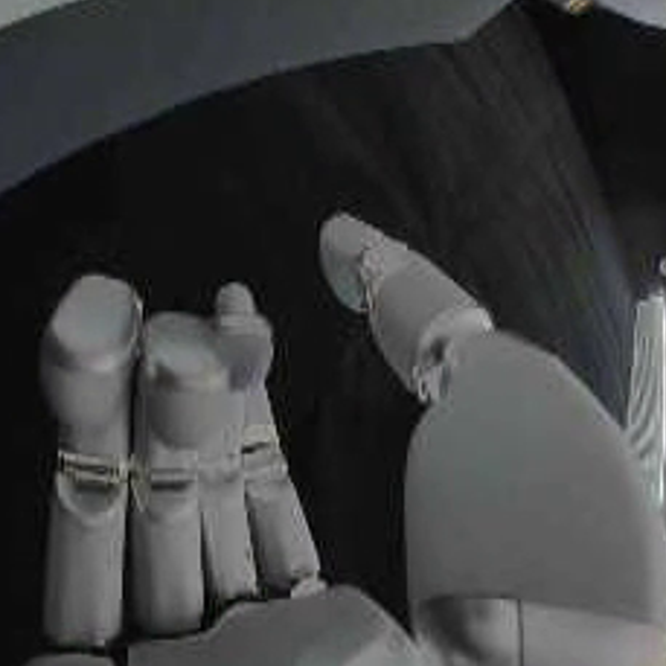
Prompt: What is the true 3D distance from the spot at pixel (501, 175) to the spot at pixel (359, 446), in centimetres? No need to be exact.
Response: My estimate is 118 centimetres.

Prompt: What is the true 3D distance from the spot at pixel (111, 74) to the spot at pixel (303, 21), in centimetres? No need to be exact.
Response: My estimate is 18 centimetres.

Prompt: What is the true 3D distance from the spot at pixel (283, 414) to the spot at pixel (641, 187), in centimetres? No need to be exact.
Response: My estimate is 357 centimetres.

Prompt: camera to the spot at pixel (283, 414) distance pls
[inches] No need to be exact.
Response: The camera is 22 inches from the spot at pixel (283, 414).

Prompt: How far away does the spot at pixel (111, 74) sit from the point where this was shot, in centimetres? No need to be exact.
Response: Roughly 21 centimetres.

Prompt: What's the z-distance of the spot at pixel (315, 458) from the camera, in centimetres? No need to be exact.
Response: 59 centimetres from the camera.

